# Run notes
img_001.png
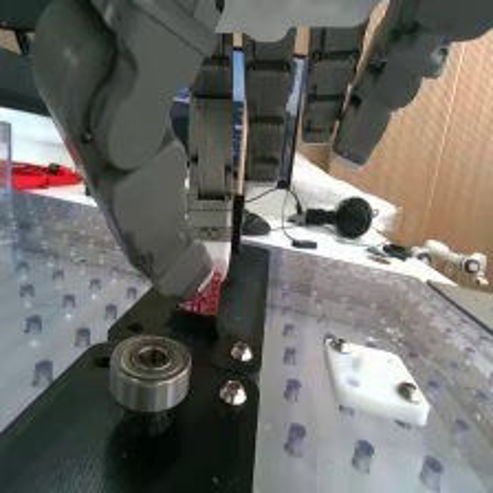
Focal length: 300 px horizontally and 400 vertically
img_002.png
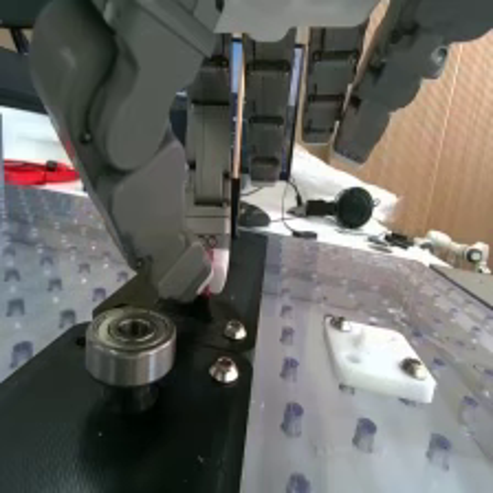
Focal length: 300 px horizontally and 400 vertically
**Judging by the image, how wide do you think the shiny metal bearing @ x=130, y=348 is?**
roughly 2.2cm

